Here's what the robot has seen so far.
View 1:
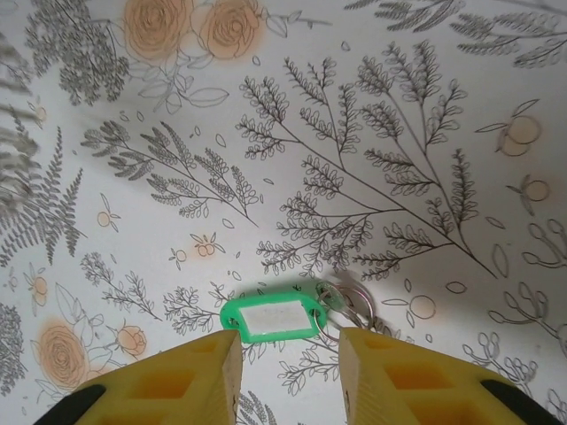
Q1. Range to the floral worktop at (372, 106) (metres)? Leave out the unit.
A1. 0.13

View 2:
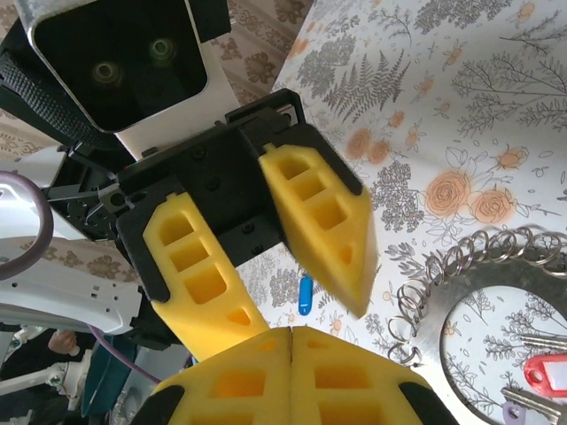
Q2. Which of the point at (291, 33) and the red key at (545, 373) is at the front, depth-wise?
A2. red key at (545, 373)

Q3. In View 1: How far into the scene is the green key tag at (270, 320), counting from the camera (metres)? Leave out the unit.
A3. 0.15

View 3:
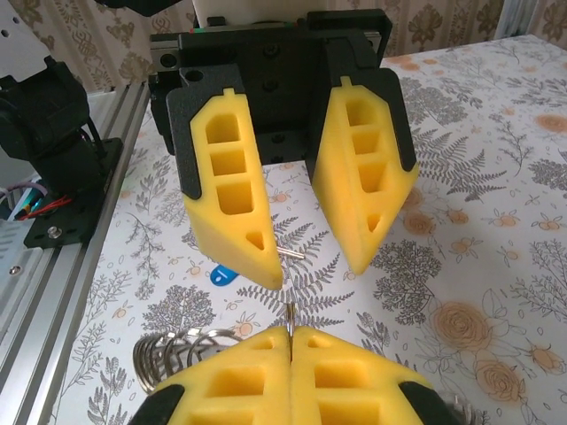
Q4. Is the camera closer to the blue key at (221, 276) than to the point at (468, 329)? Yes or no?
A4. no

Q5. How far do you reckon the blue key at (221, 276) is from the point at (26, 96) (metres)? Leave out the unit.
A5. 0.25

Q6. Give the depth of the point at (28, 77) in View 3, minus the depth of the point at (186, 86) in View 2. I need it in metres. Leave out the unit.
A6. 0.20

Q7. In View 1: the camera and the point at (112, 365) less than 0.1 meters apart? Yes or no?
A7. no

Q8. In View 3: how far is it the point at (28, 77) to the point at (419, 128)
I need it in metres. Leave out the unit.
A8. 0.44

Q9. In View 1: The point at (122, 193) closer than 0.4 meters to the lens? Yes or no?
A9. yes

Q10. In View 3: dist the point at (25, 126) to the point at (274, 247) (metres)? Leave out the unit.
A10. 0.34

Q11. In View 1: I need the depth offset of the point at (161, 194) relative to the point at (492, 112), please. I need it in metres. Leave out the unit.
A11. 0.05

